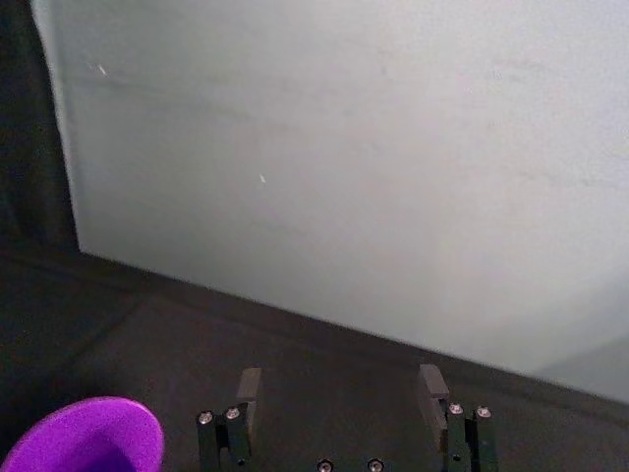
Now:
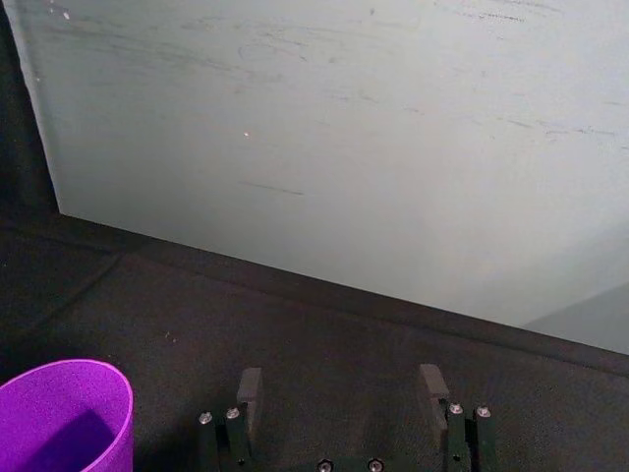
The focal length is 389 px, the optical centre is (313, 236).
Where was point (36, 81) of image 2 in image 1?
[69, 127]
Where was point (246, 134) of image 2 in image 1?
[261, 178]
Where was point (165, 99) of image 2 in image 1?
[186, 145]
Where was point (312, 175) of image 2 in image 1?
[323, 218]
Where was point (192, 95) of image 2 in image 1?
[211, 142]
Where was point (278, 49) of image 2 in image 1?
[294, 101]
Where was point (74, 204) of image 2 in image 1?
[94, 242]
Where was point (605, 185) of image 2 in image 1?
[611, 233]
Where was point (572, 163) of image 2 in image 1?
[577, 211]
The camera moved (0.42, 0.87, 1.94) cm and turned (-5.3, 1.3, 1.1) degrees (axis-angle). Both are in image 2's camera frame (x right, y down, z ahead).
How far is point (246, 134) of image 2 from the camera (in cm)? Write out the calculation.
Match in image 1: (261, 178)
Lens distortion: small
Without the rotation = (261, 178) rotated by (5.3, -1.3, -1.1) degrees = (249, 141)
Shift in y = 141 − 134 = 7 px, too small to triangulate
Depth ≈ 66.4 cm
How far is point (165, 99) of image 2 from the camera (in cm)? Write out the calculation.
Match in image 1: (186, 145)
Lens distortion: small
Without the rotation = (186, 145) rotated by (5.3, -1.3, -1.1) degrees = (171, 108)
Shift in y = 108 − 99 = 9 px, too small to triangulate
Depth ≈ 66.6 cm
